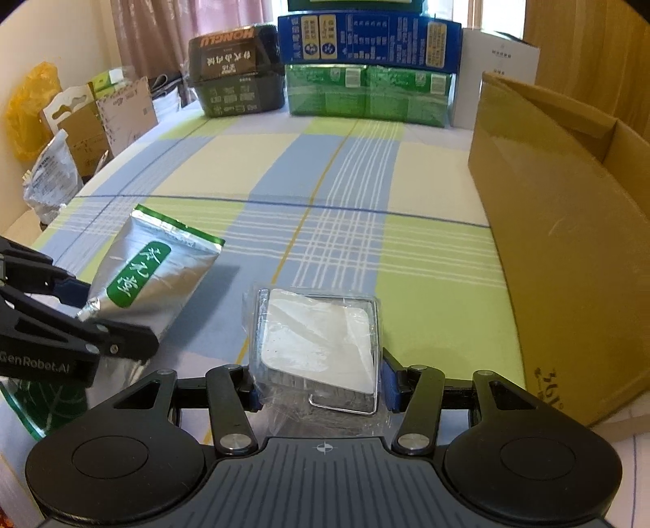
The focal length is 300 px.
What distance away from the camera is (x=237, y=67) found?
395 mm

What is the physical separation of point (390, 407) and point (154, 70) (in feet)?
6.353

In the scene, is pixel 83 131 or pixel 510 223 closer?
pixel 510 223

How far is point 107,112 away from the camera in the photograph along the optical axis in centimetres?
77.3

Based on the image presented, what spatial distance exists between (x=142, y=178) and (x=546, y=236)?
45.4 cm

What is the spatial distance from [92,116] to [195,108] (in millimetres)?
623

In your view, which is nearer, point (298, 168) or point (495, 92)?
point (495, 92)

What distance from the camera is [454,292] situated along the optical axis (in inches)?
8.08

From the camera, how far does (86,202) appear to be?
1.115ft

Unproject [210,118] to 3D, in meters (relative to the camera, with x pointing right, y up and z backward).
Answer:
(-0.213, 0.306, -0.488)

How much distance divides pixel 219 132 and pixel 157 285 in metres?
0.363

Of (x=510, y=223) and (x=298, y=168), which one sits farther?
(x=298, y=168)

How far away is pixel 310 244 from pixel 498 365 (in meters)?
0.168

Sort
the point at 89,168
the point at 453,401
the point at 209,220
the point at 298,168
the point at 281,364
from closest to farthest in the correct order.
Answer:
the point at 453,401, the point at 281,364, the point at 209,220, the point at 298,168, the point at 89,168

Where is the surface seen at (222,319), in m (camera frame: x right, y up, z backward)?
(-0.069, -0.026, -0.199)

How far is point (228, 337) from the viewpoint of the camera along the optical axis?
190 millimetres

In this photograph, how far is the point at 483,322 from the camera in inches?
7.35

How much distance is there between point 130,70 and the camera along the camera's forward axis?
931mm

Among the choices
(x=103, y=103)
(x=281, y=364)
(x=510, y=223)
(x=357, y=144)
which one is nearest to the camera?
(x=281, y=364)

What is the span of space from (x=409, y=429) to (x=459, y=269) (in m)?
0.186

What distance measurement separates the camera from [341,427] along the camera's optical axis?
108 mm

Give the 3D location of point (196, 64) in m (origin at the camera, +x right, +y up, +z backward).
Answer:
(-0.217, 0.370, -0.391)

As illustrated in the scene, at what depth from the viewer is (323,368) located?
11.6cm
